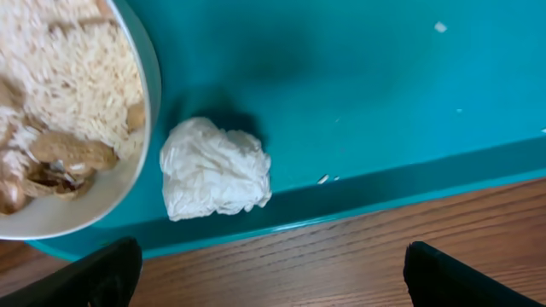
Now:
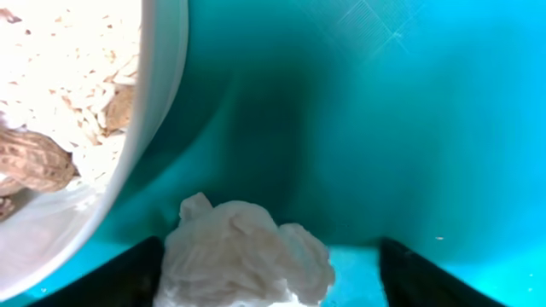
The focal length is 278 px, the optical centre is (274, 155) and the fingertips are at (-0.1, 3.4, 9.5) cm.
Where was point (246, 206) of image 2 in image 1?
[198, 119]
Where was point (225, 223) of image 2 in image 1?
[186, 131]
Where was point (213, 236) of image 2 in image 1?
[180, 140]
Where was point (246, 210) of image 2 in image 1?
[198, 121]
